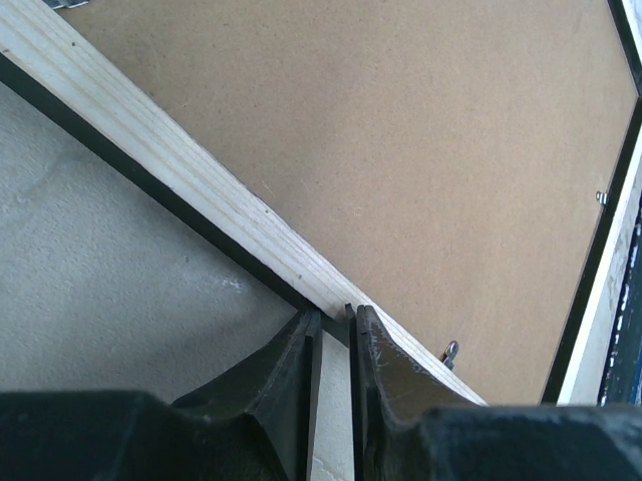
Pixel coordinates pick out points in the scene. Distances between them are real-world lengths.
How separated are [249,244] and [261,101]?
4.7cm

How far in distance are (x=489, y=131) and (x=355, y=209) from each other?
0.101 m

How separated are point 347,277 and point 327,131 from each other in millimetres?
54

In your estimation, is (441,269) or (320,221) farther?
(441,269)

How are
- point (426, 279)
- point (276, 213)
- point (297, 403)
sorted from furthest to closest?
point (426, 279)
point (276, 213)
point (297, 403)

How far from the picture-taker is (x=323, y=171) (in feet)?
0.510

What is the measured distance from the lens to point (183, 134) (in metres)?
0.118

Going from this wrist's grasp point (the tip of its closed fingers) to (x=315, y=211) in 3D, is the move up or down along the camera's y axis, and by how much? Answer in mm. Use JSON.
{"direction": "up", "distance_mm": 37}

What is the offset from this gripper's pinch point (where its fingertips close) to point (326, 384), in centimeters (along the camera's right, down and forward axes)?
(-0.3, 2.9, 1.8)

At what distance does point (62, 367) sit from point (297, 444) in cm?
6.7

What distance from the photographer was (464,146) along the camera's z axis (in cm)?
20.4

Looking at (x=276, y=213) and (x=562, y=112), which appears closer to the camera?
(x=276, y=213)

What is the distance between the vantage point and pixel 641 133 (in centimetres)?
33.3

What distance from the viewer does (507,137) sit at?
0.227m

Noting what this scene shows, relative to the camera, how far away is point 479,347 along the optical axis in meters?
0.215

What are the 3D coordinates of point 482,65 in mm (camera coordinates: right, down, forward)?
(82, -89, 212)

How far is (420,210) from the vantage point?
186 mm

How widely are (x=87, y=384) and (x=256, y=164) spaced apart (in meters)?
0.078

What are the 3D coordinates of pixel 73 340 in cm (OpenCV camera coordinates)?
(-6.4, 2.6, 11.7)

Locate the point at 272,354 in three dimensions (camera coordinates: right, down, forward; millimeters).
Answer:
(-11, 26, 100)

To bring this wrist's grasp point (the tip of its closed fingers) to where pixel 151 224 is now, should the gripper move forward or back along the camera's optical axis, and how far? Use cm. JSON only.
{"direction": "back", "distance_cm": 2.0}

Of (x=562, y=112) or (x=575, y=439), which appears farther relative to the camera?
(x=562, y=112)

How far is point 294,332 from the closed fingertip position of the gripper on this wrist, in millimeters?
35

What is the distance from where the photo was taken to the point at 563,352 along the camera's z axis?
26.9cm

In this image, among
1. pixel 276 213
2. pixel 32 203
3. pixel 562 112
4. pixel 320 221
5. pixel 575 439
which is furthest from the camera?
pixel 562 112

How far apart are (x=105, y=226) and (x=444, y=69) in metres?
0.156

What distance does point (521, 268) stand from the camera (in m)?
0.239
